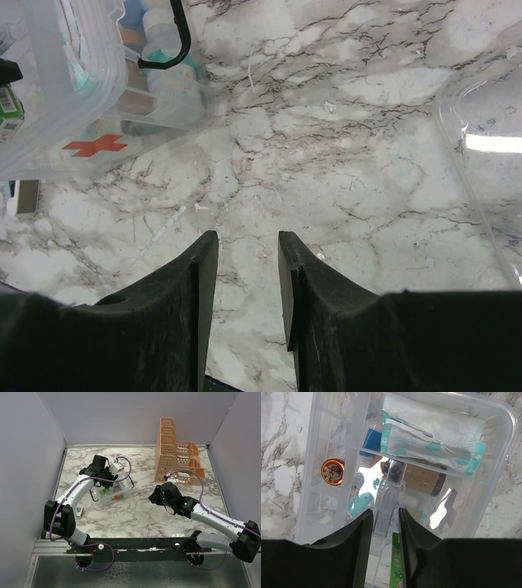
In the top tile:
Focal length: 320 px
fingertip-to-kit at 65,106 distance (centimeters) ... 16.3
